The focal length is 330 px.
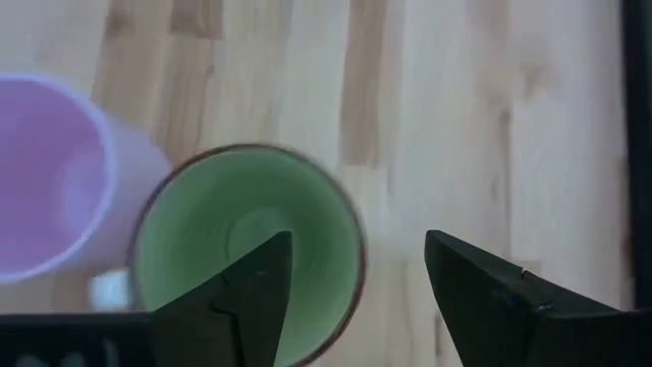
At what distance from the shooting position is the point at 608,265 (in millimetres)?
243

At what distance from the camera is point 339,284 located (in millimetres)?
131

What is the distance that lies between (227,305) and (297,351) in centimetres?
7.1

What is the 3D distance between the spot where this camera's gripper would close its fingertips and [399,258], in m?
0.13

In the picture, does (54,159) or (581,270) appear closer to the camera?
(54,159)

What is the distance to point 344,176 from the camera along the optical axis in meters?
0.24

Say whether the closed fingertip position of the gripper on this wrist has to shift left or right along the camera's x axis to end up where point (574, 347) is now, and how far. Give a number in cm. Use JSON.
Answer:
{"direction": "right", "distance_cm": 2.7}

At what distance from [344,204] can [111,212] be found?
0.325 feet

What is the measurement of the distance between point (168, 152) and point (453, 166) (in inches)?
8.06

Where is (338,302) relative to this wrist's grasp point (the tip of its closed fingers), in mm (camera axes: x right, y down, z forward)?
(-6, 27, 19)

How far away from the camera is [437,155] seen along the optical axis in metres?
0.24

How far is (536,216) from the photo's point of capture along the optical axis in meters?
0.24

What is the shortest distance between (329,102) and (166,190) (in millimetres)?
148

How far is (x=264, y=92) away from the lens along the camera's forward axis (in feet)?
0.79

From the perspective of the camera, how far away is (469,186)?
0.24 meters

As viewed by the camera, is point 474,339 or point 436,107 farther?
point 436,107

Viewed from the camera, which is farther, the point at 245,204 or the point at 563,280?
the point at 563,280

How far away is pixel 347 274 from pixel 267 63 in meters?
0.18

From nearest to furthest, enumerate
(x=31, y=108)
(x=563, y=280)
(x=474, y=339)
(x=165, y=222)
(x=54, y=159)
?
(x=474, y=339) → (x=165, y=222) → (x=31, y=108) → (x=54, y=159) → (x=563, y=280)

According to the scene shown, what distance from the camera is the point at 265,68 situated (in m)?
0.24

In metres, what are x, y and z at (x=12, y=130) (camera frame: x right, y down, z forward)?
(-0.153, -0.026, 0.160)

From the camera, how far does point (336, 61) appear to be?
0.814 ft

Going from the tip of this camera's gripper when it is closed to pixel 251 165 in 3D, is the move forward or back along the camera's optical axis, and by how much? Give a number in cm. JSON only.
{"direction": "forward", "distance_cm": 2.9}

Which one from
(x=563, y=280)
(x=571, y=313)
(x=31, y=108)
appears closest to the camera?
(x=571, y=313)

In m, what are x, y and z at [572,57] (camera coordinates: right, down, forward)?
(0.199, -0.103, 0.264)

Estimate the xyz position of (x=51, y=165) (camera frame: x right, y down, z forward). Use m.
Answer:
(-0.169, -0.012, 0.201)

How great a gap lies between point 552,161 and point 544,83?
0.06m
